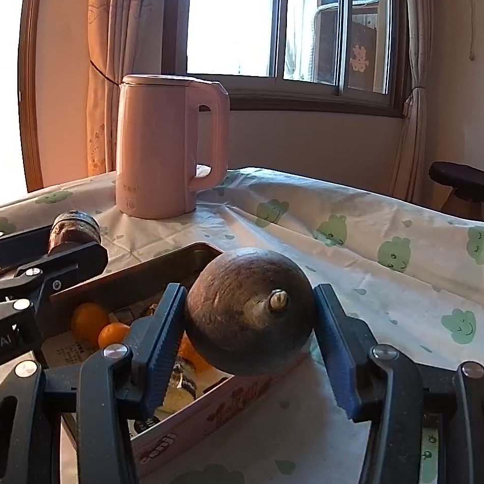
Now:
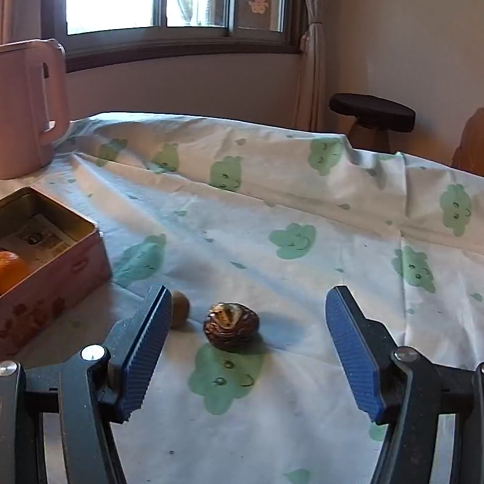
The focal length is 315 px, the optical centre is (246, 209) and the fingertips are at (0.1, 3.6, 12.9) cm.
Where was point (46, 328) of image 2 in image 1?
[247, 407]
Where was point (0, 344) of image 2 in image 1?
[203, 427]
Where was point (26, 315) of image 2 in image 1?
[239, 397]
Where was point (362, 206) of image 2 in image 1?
out of view
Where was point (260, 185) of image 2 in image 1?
[425, 268]
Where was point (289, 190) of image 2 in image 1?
[451, 276]
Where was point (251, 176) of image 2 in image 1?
[418, 259]
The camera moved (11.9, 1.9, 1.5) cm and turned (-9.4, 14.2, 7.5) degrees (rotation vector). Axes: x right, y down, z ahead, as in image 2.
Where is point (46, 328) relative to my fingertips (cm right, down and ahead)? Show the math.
In image 1: (247, 407)
Lens distortion: too large to triangulate
Depth by eye ≈ 19.0 cm
Right of the camera ≈ -15.2 cm
Down from the camera ≈ 9.0 cm
From the fingertips = (right, down, depth) − fingertips = (-15.2, 9.0, 19.0) − (0.1, 3.6, 12.9) = (-15.3, 5.4, 6.1) cm
Would the fingertips close on that exact spot? no
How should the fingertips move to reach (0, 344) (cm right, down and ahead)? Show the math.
In image 1: (203, 427)
Lens distortion: too large to triangulate
Depth by eye ≈ 15.3 cm
Right of the camera ≈ -17.1 cm
Down from the camera ≈ 9.4 cm
From the fingertips = (right, down, depth) − fingertips = (-17.1, 9.4, 15.3) − (0.1, 3.6, 12.9) = (-17.2, 5.8, 2.4) cm
Would the fingertips close on that exact spot? no
